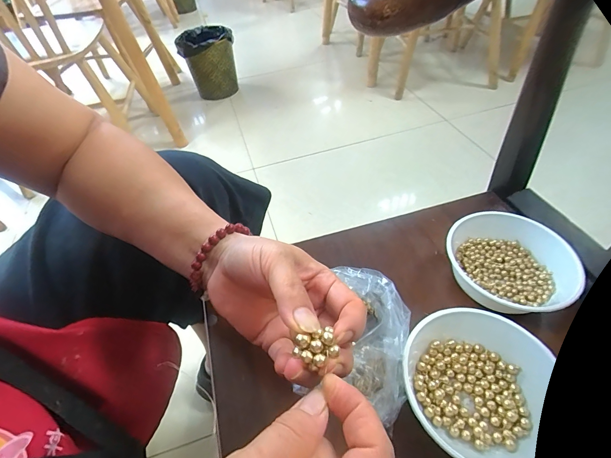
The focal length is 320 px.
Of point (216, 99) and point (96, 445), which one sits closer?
point (96, 445)

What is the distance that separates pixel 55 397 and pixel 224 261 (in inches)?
9.50

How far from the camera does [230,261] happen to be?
237 millimetres

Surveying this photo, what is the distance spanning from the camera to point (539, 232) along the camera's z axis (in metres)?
0.33

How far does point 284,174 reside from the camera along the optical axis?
133.1 cm

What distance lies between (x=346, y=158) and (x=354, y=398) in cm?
122.0

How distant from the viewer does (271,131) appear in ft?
5.12

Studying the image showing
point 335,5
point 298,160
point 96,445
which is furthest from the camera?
point 335,5

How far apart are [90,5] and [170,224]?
223.8 cm

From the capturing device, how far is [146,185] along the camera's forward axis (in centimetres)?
28.4

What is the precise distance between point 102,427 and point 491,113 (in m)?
1.60

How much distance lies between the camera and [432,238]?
378 mm

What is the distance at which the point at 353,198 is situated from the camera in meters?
1.30

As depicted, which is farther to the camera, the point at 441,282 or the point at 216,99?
the point at 216,99

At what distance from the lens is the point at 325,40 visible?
237.2 centimetres

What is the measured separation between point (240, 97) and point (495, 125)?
125.0 cm

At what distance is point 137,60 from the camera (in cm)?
117.0

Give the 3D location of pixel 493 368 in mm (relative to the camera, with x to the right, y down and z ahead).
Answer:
(158, 117, 271)

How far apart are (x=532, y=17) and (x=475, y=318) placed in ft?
6.29

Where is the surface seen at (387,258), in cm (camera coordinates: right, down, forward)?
(9.3, 3.3, 36.6)

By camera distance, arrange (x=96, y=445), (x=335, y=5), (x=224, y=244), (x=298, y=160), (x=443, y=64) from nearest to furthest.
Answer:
(x=224, y=244) < (x=96, y=445) < (x=298, y=160) < (x=443, y=64) < (x=335, y=5)

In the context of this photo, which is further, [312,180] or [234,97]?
[234,97]

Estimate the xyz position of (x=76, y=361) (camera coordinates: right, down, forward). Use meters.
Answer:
(-0.229, 0.132, 0.322)
